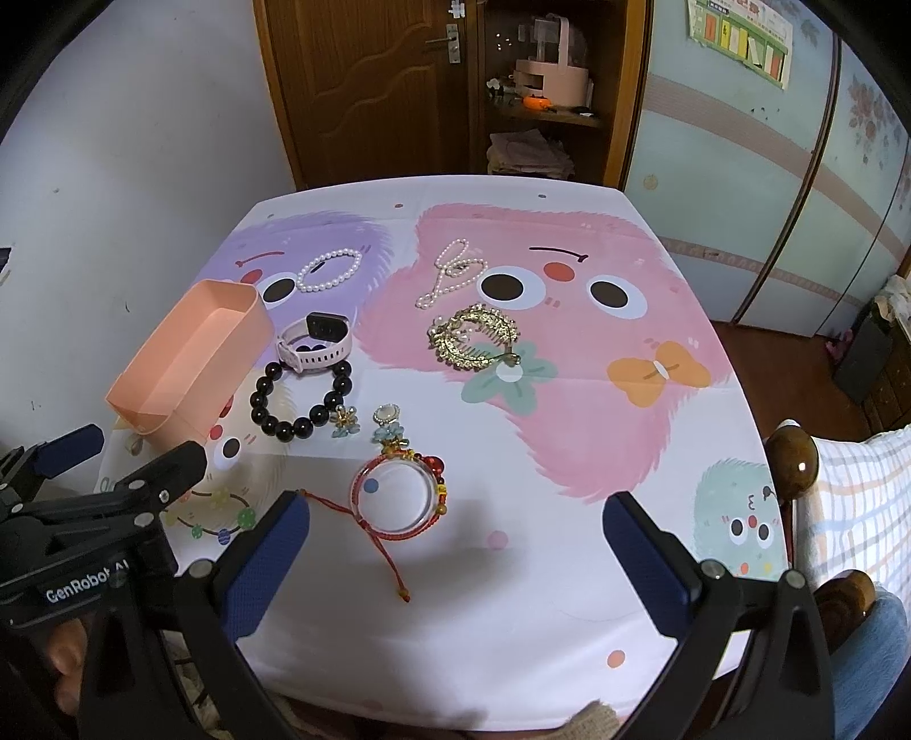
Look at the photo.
width of the gold hair clip at column 447, row 335? Round it.
Roughly 8 cm.
Tell me how far into the scene the pink box at column 175, row 389 sits, measured from the camera. Round it.
The pink box at column 175, row 389 sits about 27 cm away.
